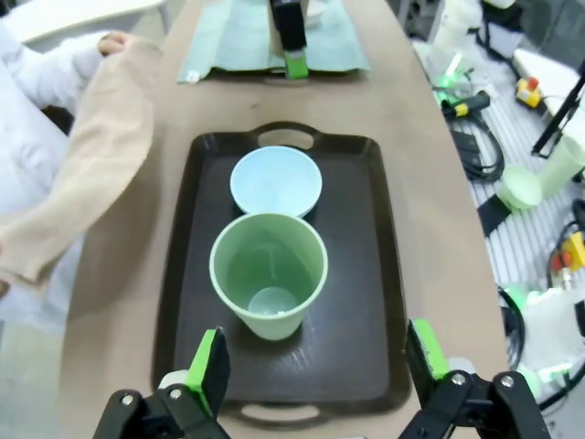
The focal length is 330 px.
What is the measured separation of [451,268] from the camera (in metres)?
0.419

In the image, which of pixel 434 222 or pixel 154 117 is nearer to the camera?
pixel 434 222

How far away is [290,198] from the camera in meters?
0.393

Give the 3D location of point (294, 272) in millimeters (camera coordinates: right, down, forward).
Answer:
(2, 48, 336)

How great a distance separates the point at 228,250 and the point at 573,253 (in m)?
0.712

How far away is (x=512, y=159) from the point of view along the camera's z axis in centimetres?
71.8

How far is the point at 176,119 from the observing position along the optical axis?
536 mm

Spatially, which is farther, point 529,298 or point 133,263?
point 529,298

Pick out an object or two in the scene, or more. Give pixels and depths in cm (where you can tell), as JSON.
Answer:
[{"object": "green tumbler", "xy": [269, 273], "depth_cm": 35.4}, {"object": "beige mat", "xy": [91, 174]}, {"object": "blue bowl", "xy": [276, 179], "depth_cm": 40.8}]

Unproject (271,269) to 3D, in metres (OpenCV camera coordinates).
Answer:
(-0.023, 0.046, 0.346)

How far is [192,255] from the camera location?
41.1 centimetres

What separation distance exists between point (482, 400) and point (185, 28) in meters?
0.885

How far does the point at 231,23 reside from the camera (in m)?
0.680

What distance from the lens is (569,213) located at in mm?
646

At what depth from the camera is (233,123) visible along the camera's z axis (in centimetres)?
53.4

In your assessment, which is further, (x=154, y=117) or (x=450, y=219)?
(x=154, y=117)

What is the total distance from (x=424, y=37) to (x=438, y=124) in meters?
2.472

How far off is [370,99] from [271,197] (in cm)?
32.2
